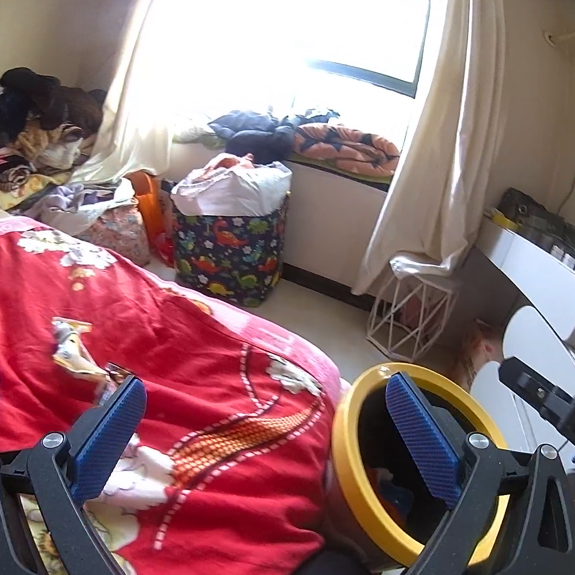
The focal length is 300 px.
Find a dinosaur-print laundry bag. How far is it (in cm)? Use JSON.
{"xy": [229, 256], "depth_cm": 121.2}
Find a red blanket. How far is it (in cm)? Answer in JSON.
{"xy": [215, 496], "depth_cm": 18.6}
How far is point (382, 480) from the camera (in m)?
0.376
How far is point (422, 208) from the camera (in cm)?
111.1
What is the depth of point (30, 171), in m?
1.113
